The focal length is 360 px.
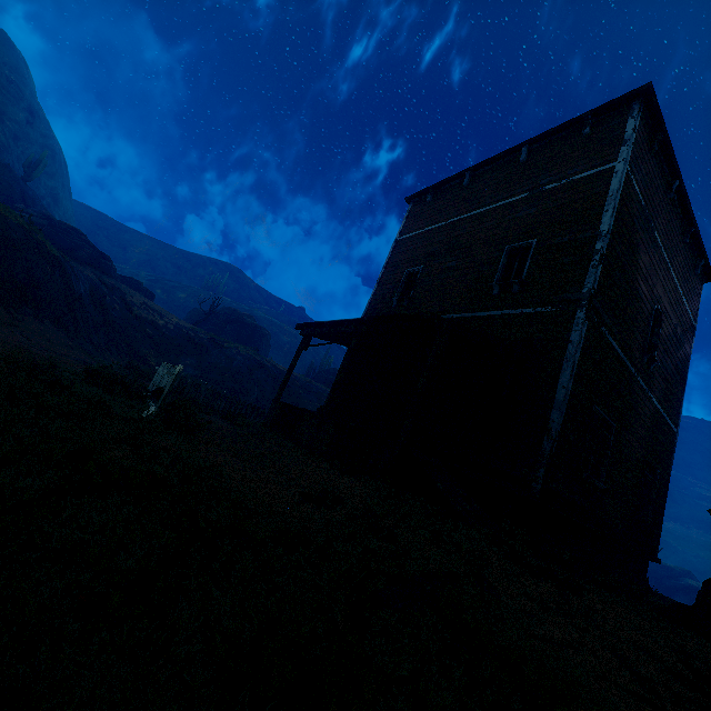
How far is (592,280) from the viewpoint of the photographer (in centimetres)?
761

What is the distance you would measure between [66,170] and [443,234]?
3110 inches

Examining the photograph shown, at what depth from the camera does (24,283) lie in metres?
14.8

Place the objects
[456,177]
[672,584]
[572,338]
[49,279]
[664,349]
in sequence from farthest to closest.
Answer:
1. [672,584]
2. [49,279]
3. [456,177]
4. [664,349]
5. [572,338]

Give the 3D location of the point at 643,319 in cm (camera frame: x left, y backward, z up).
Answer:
(-772, -952, 97)

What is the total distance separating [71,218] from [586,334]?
255ft

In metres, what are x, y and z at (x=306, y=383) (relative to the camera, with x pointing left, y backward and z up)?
(4.65, -33.41, -2.66)

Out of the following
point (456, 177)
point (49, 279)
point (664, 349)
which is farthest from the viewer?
point (49, 279)

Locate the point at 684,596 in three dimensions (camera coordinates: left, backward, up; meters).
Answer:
(-37.70, -40.69, -27.53)

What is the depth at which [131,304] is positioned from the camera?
27672mm

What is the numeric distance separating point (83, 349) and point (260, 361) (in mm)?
15891

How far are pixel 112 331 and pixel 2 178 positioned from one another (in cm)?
2409

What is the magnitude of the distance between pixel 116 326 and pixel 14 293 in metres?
10.4

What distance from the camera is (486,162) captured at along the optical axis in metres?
12.3

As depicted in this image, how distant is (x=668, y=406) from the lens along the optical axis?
36.4ft

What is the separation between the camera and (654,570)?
44938 mm

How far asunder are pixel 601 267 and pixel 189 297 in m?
67.5

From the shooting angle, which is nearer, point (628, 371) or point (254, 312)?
point (628, 371)

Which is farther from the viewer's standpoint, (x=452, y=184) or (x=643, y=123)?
(x=452, y=184)

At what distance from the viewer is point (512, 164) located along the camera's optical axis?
452 inches

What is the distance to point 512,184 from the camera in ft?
36.1

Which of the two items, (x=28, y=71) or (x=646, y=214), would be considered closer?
(x=646, y=214)

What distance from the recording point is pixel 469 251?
11.1m
